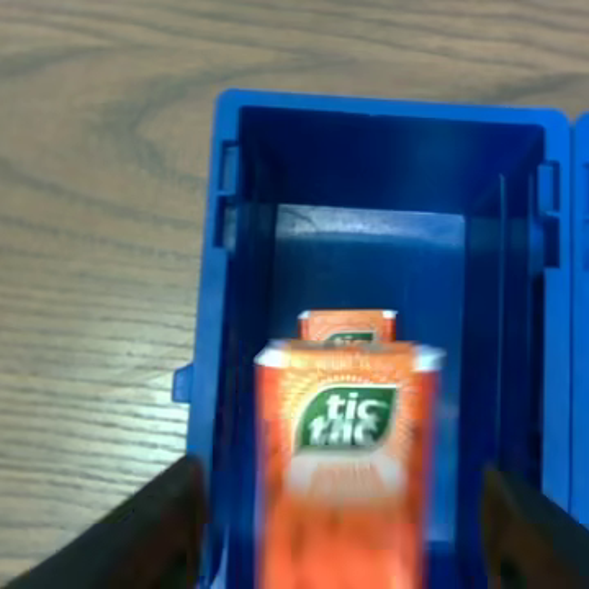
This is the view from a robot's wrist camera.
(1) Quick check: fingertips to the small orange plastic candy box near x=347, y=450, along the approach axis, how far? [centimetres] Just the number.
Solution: 1.5
